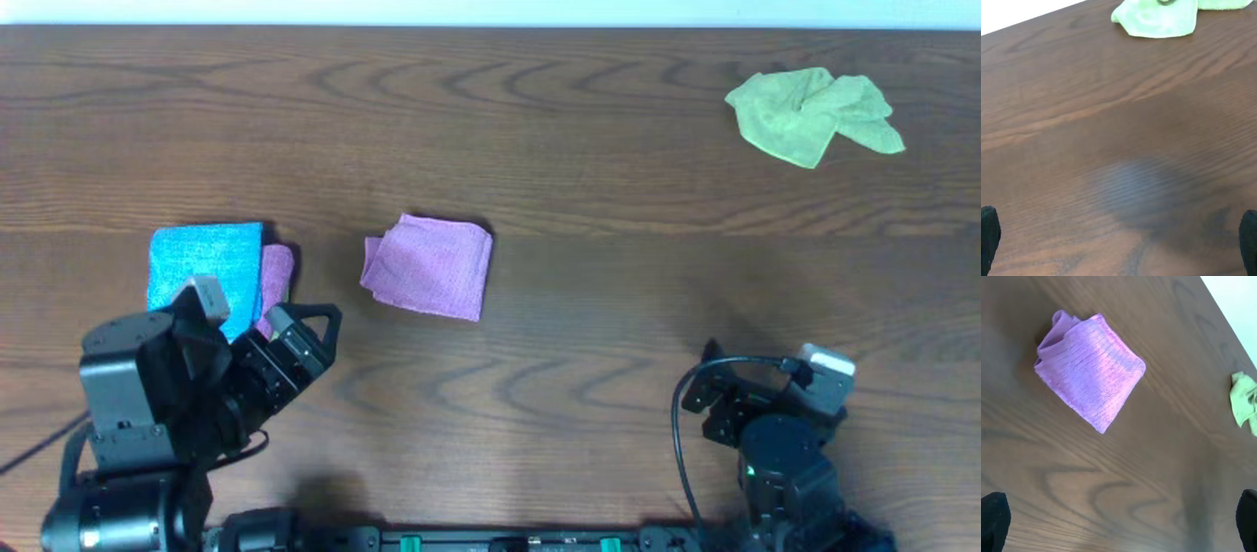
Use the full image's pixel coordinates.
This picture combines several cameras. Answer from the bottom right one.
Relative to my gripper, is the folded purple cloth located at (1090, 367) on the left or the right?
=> left
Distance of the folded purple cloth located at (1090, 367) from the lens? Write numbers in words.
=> three hundred thirty-four millimetres
